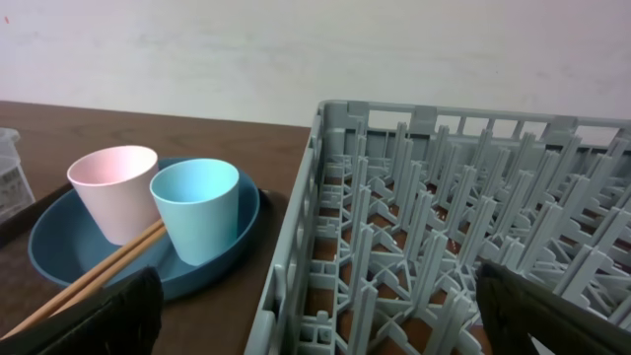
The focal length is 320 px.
> Determine whether the dark-blue plate at 69,245 must be displaced right or left in the image frame to align with the gripper.
[1] left [2] right
[2] right
> In the frame, is the pink cup at 116,210 left or right of the gripper jaws?
[1] right [2] left
[2] left
> Is the light-blue cup at 195,185 farther than 20 centimeters from the gripper's fingertips by straight-line distance?
[1] No [2] Yes
[2] Yes
